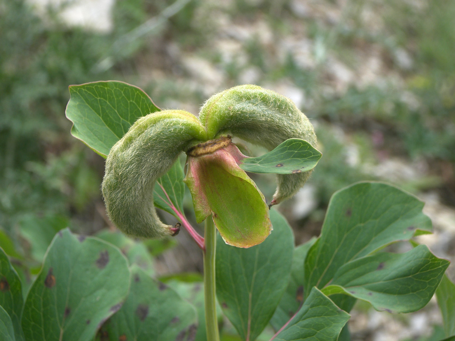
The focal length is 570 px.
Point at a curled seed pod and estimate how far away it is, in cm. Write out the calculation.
Position in the image: (145, 169)
Opposite edges: (120, 228), (171, 110)
Apparent size = √((171 - 120)² + (228 - 110)²) = 129 px
Physical size ≈ 3.4 cm
Depth = focal length × physical size / apparent size = 570 × 3.4 / 129 = 15.0 cm
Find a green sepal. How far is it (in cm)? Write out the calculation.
Position in the image: (228, 198)
Opposite edges: (197, 157), (261, 241)
Apparent size = √((261 - 197)² + (241 - 157)²) = 106 px
Physical size ≈ 2.8 cm
Depth = focal length × physical size / apparent size = 570 × 2.8 / 106 = 15.1 cm
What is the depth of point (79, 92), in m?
0.175
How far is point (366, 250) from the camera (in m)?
0.191
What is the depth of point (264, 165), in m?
0.145
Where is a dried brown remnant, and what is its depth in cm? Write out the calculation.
Position in the image: (209, 146)
Opposite edges: (186, 154), (231, 139)
Apparent size = √((231 - 186)² + (154 - 139)²) = 47 px
Physical size ≈ 1.2 cm
Depth = focal length × physical size / apparent size = 570 × 1.2 / 47 = 14.6 cm
